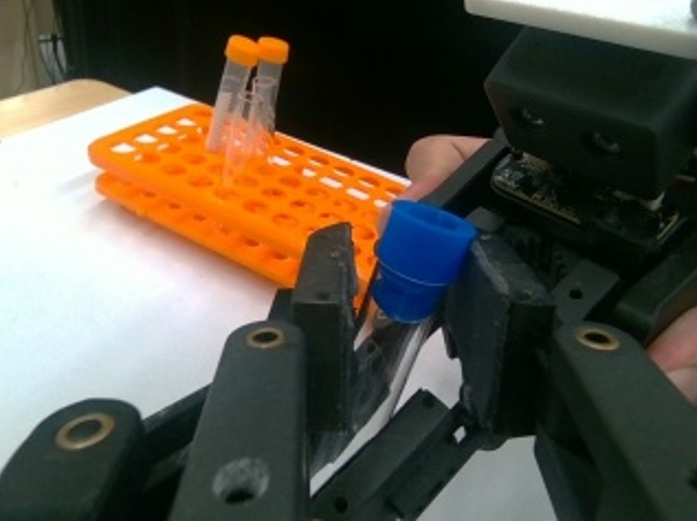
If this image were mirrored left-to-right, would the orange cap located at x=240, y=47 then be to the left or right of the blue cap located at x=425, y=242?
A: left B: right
B: right
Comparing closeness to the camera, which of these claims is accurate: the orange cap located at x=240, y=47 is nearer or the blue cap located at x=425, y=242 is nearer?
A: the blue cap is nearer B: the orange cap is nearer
A: the blue cap is nearer
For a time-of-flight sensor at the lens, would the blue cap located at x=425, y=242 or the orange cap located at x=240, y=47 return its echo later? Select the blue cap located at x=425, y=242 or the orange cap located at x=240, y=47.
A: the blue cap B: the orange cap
B: the orange cap
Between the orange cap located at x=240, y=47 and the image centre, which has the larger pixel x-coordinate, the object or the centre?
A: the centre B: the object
A: the centre
